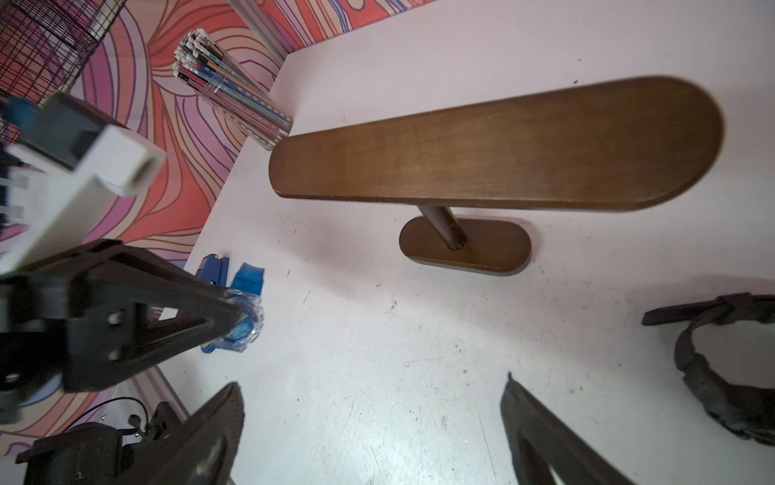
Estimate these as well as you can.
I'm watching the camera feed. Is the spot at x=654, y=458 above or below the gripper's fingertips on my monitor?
Below.
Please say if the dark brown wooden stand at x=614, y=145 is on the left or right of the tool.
Right.
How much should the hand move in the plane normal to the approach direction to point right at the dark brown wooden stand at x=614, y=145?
8.9 cm right, then 7.3 cm up.
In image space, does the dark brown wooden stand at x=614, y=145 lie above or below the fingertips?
Above.
